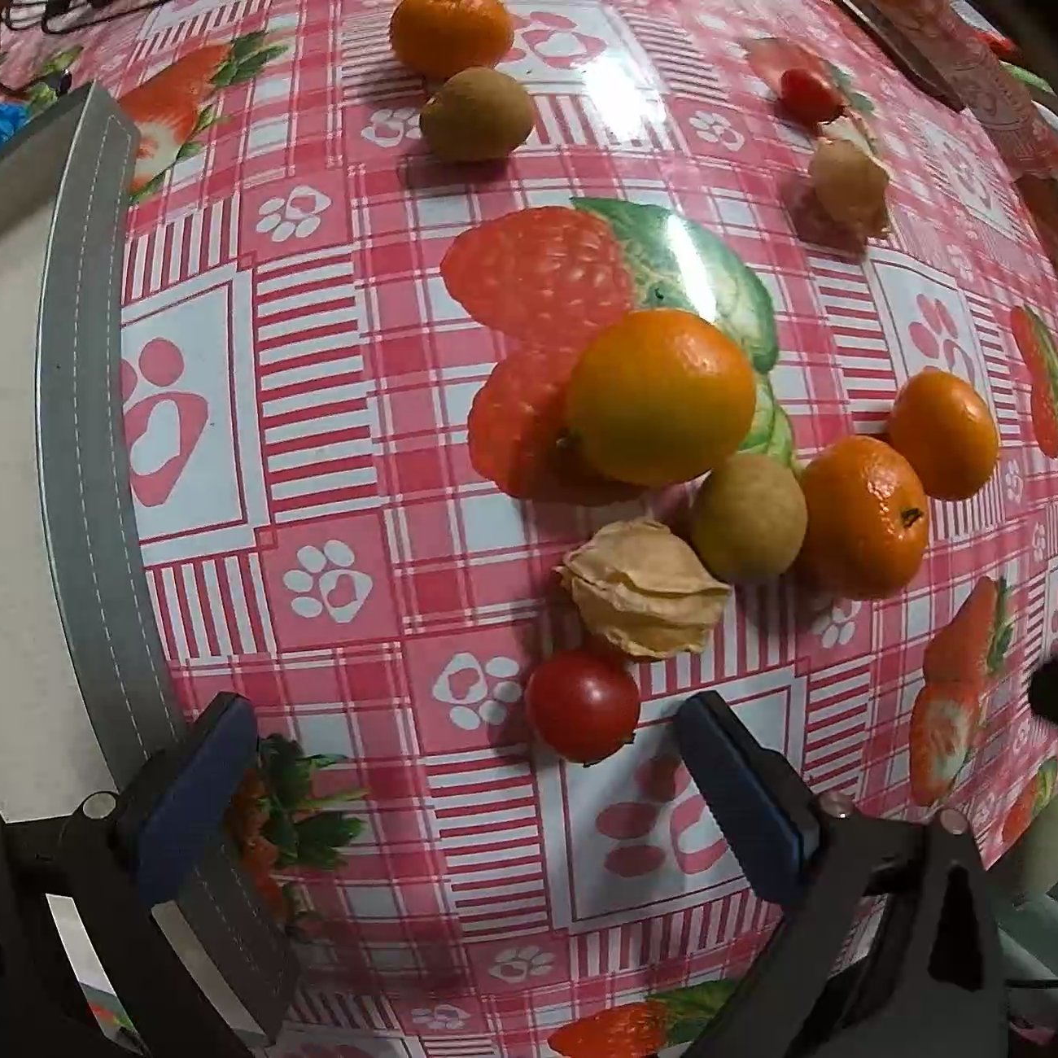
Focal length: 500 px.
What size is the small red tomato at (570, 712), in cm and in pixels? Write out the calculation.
True size: about 2.1 cm
Endpoints: (538, 734), (627, 674)
Size in pixels = sqrt((627 - 538)^2 + (734 - 674)^2) = 107 px
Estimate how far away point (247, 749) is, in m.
0.099
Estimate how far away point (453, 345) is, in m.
0.102
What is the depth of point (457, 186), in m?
0.100
